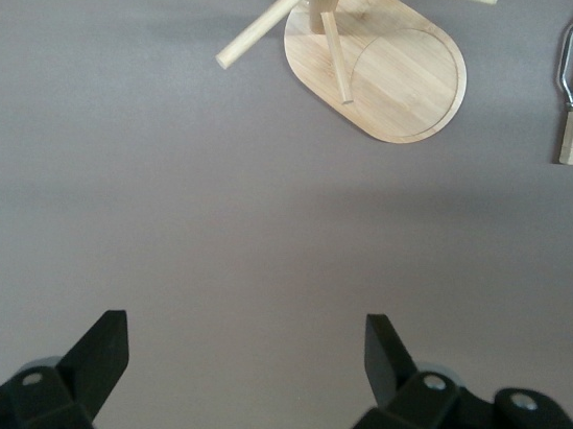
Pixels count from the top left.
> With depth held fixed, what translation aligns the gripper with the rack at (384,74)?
Right 5.4 in and up 6.3 in.
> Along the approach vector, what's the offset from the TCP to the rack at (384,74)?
12.2 in.
